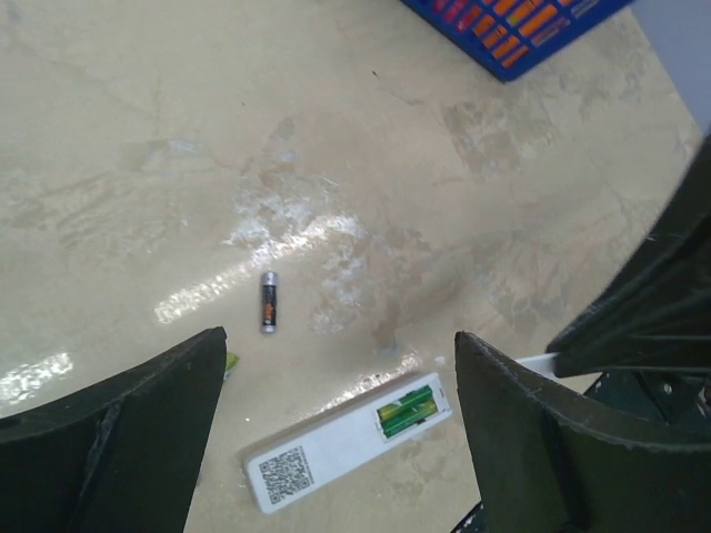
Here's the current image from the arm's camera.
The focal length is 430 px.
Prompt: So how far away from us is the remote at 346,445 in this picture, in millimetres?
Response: It's 285mm away.

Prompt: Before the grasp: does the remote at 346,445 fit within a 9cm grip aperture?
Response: Yes

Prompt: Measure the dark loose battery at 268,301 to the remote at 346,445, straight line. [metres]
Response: Straight line: 0.109m.

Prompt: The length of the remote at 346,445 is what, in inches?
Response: It's 5.8in long.

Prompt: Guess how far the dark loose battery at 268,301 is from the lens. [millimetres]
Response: Approximately 298mm.

